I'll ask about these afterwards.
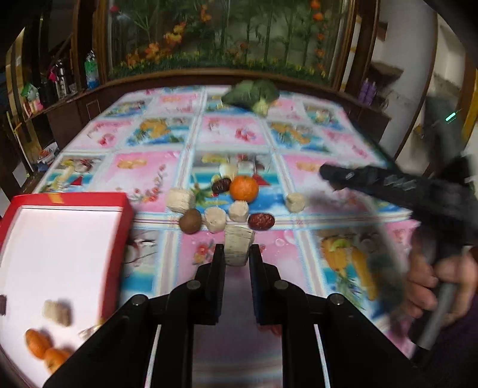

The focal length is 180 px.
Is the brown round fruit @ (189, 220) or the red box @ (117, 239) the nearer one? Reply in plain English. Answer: Measured from the camera, the closer of the brown round fruit @ (189, 220) and the red box @ (117, 239) is the red box.
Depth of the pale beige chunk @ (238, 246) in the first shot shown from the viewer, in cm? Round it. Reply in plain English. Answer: Along the camera's viewing axis, the pale beige chunk @ (238, 246) in the first shot shown is 12 cm out.
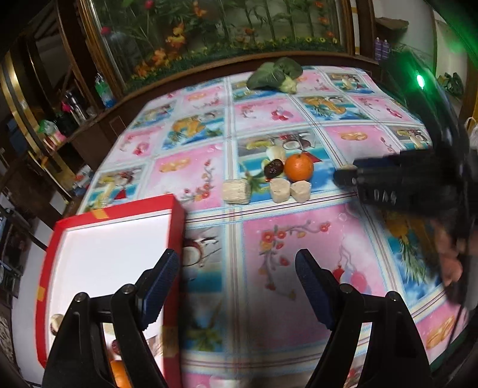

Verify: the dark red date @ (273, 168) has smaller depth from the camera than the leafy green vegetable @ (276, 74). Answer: yes
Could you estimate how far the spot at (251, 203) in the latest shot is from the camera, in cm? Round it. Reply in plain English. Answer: The distance between the lens and the spot at (251, 203) in the latest shot is 20 cm.
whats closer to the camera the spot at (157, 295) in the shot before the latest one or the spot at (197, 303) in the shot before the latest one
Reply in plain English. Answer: Out of the spot at (157, 295) in the shot before the latest one and the spot at (197, 303) in the shot before the latest one, closest to the camera is the spot at (197, 303) in the shot before the latest one.
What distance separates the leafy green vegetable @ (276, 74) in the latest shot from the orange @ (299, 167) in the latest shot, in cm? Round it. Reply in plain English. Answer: The distance separating the leafy green vegetable @ (276, 74) in the latest shot and the orange @ (299, 167) in the latest shot is roughly 31 cm.
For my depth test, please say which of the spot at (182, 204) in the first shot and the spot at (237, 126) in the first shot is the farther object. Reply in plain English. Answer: Seen from the camera, of the spot at (182, 204) in the first shot and the spot at (237, 126) in the first shot the further one is the spot at (237, 126) in the first shot.
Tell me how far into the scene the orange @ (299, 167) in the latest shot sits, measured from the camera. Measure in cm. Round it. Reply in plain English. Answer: From the lens, the orange @ (299, 167) in the latest shot is about 19 cm away.
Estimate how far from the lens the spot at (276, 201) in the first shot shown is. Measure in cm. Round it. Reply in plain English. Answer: The photo places the spot at (276, 201) in the first shot shown at a depth of 23 cm.
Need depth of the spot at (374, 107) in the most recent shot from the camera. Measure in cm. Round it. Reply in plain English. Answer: From where the picture was taken, the spot at (374, 107) in the most recent shot is about 29 cm away.
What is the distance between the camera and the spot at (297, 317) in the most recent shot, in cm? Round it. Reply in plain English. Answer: The distance from the camera to the spot at (297, 317) in the most recent shot is 12 cm.
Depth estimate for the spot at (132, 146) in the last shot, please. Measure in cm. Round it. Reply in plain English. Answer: The scene depth at the spot at (132, 146) in the last shot is 36 cm.
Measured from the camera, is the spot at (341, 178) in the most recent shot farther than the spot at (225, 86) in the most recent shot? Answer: no
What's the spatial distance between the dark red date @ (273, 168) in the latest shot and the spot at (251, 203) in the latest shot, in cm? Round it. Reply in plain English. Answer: Straight-line distance, the dark red date @ (273, 168) in the latest shot to the spot at (251, 203) in the latest shot: 5 cm.
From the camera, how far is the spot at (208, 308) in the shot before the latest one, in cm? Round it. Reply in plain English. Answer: The camera sees the spot at (208, 308) in the shot before the latest one at a depth of 7 cm.
